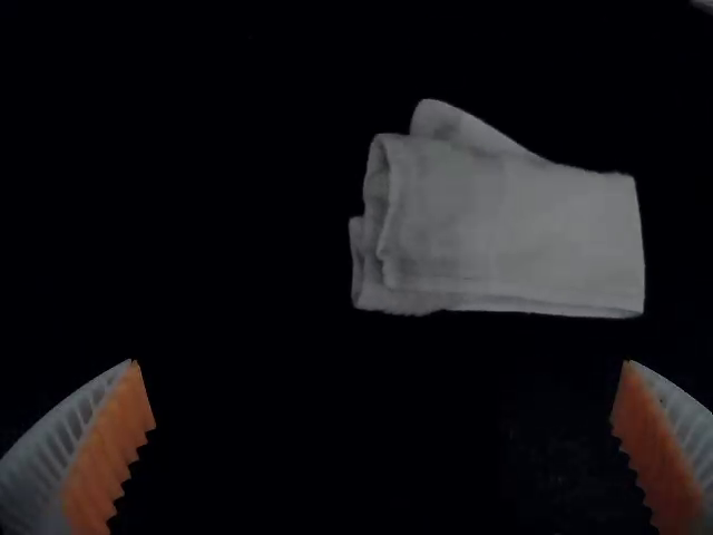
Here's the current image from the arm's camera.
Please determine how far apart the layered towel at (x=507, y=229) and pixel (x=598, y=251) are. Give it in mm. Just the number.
78
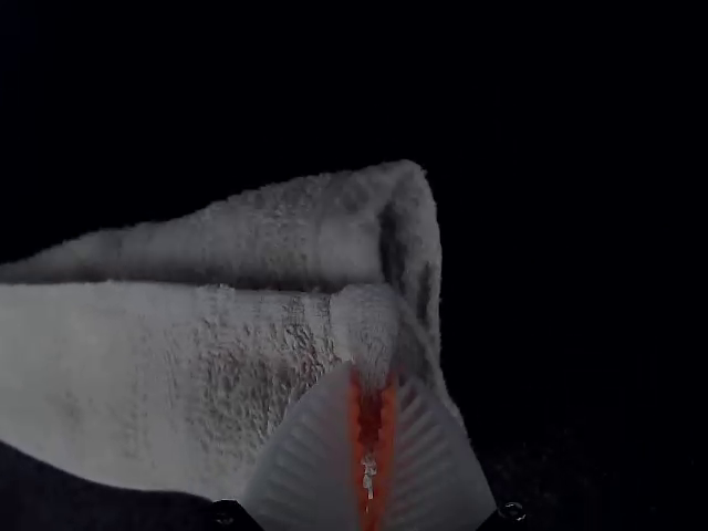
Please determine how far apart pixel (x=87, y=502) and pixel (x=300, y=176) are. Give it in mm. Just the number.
182
